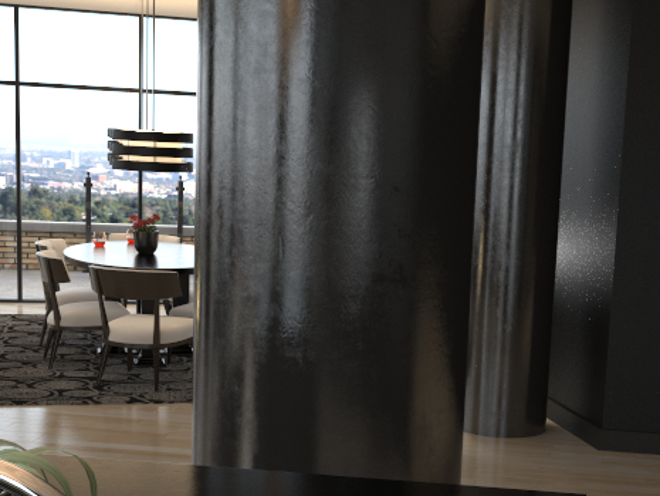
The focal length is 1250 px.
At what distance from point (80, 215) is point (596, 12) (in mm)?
6463

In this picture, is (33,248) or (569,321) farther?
(33,248)

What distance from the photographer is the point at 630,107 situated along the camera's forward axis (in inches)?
272

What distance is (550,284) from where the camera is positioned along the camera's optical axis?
735 cm

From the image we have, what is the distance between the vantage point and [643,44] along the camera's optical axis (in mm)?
6868

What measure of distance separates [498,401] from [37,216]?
6.35 m

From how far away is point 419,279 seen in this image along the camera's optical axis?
353cm

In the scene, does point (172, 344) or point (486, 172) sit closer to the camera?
point (486, 172)

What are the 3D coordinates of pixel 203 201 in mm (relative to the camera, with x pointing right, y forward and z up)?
(-335, 3466, 122)

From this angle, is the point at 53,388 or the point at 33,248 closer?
the point at 53,388

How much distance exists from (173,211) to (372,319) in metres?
9.23

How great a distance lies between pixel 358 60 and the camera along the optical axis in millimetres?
3366

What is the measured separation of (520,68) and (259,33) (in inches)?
159

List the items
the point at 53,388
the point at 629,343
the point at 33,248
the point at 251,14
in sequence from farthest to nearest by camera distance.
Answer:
1. the point at 33,248
2. the point at 53,388
3. the point at 629,343
4. the point at 251,14

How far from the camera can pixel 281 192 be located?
3364 millimetres

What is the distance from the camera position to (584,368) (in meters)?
7.37

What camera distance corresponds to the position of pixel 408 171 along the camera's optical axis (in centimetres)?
347

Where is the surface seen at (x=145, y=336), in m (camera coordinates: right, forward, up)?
(-1.19, 8.33, -0.58)

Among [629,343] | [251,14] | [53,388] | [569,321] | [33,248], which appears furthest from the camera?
[33,248]

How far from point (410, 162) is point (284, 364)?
25.6 inches

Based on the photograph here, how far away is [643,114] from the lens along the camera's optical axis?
22.6 feet

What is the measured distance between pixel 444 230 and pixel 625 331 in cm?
370

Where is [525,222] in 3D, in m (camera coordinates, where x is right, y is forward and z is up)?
(1.13, 7.21, 0.15)
